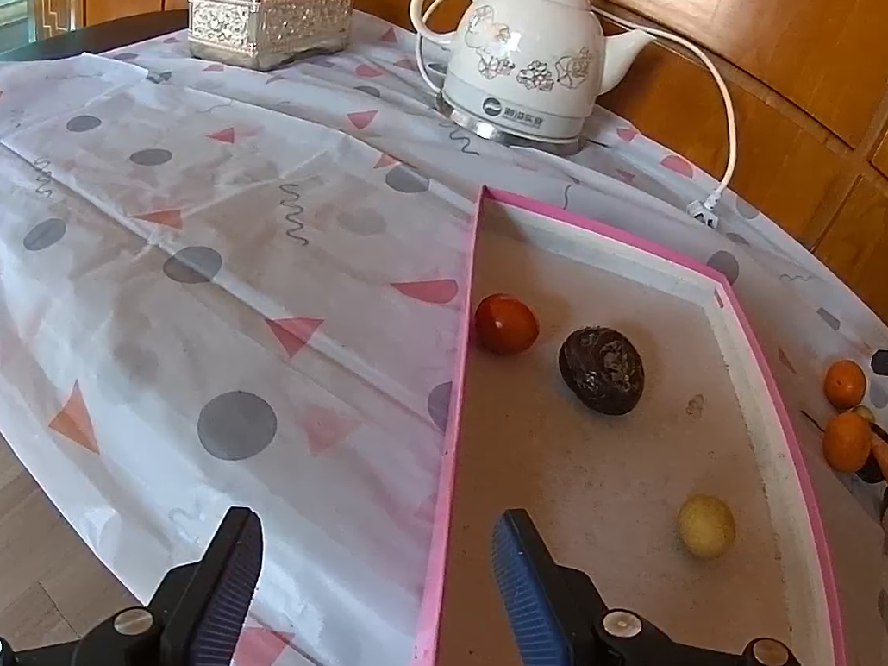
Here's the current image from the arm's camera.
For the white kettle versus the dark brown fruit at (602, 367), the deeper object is the white kettle.
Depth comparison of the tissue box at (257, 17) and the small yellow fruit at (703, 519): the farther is the tissue box.
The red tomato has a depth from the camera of 237mm.
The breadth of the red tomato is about 31mm.
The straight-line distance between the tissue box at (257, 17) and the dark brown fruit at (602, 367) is 474mm.
